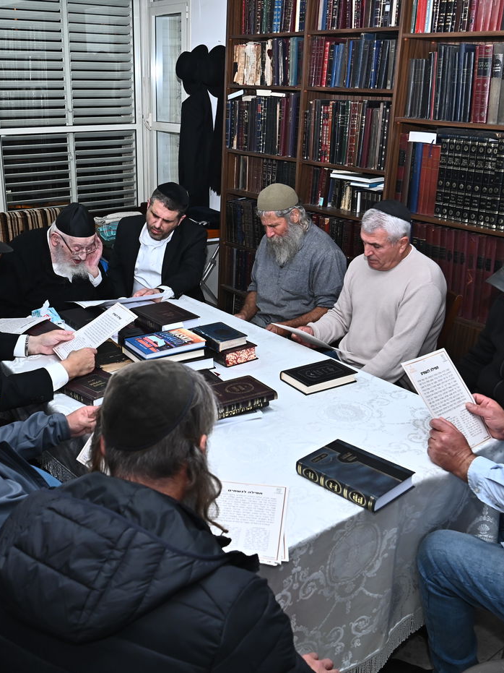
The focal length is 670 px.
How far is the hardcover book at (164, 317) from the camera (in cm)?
284.5
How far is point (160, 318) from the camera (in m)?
2.818
